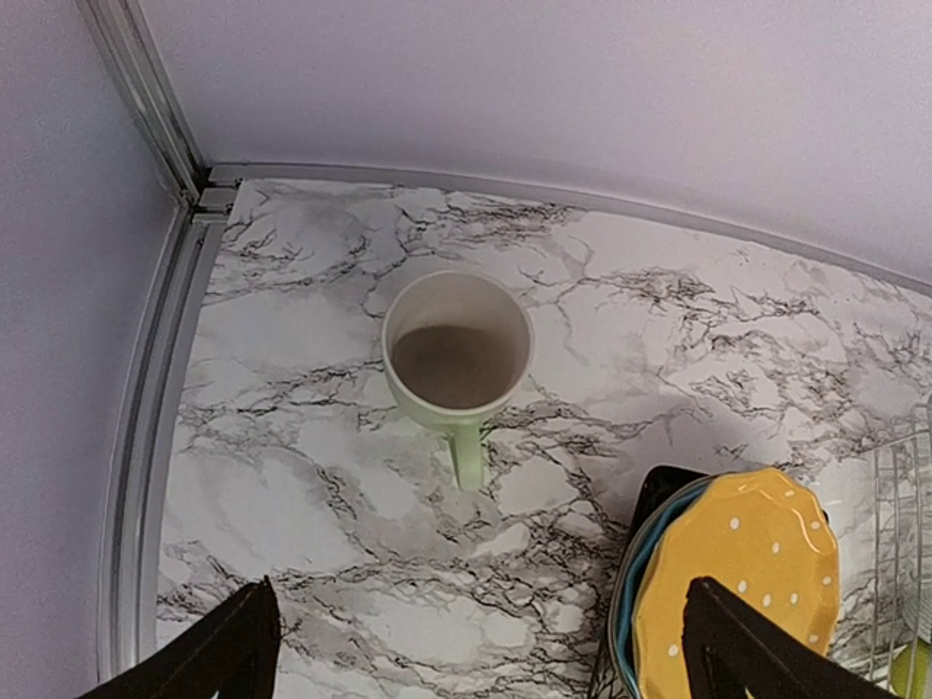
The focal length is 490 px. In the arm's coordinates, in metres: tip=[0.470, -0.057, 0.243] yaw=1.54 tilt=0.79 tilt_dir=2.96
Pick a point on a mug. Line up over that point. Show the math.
Mug: pixel (457, 335)
Going straight down, the gripper lands at: (432, 562)
Error right in the image: about 0.014 m
Error up in the image: about 0.143 m
Image right, in the arm's axes = (cos(yaw), sin(yaw)) = (cos(1.54), sin(1.54)) = (0.031, 1.000)
Image up, in the arm's axes = (-sin(yaw), cos(yaw)) = (-1.000, 0.031)
Move = error right * image right + error up * image up = 0.014 * (0.031, 1.000) + 0.143 * (-1.000, 0.031) = (-0.143, 0.018) m
Target = tip + move = (0.470, -0.057) + (-0.143, 0.018) = (0.327, -0.039) m
Length of the move = sqrt((-0.143)^2 + 0.018^2) = 0.144 m
Lined up before the move (within 0.02 m)? 0.144 >= 0.02, so no
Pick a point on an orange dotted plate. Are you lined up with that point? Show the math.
Orange dotted plate: pixel (755, 532)
Going straight down, the gripper lands at: (432, 562)
Error right in the image: about 0.216 m
Error up in the image: about 0.005 m
Image right, in the arm's axes = (cos(yaw), sin(yaw)) = (cos(1.54), sin(1.54)) = (0.031, 1.000)
Image up, in the arm's axes = (-sin(yaw), cos(yaw)) = (-1.000, 0.031)
Move = error right * image right + error up * image up = 0.216 * (0.031, 1.000) + 0.005 * (-1.000, 0.031) = (0.002, 0.216) m
Target = tip + move = (0.470, -0.057) + (0.002, 0.216) = (0.472, 0.159) m
Length of the move = sqrt(0.002^2 + 0.216^2) = 0.216 m
Lined up (within 0.02 m)? 0.216 >= 0.02, so no
